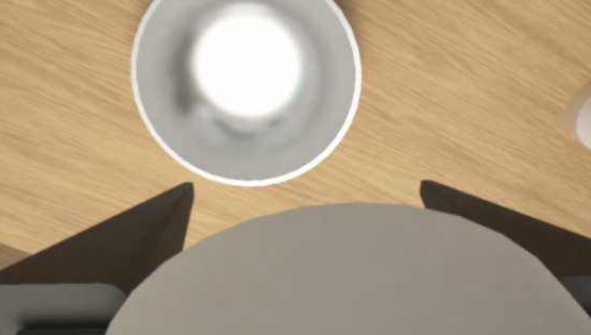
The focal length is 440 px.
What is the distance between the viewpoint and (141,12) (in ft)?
0.961

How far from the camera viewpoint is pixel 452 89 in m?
0.324

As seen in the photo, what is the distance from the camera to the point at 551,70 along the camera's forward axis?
32.1 centimetres

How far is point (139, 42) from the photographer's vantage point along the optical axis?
0.260m

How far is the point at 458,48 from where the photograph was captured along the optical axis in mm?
311

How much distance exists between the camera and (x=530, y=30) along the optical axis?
0.308m

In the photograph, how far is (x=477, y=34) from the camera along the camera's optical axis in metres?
0.308

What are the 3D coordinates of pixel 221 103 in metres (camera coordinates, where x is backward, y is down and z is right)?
(-0.317, -0.046, -0.053)

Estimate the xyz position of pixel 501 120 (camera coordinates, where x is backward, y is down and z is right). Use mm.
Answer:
(-335, -35, 154)

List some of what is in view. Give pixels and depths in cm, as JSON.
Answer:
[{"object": "bowl", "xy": [246, 71], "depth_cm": 30.9}]

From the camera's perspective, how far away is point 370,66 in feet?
1.031
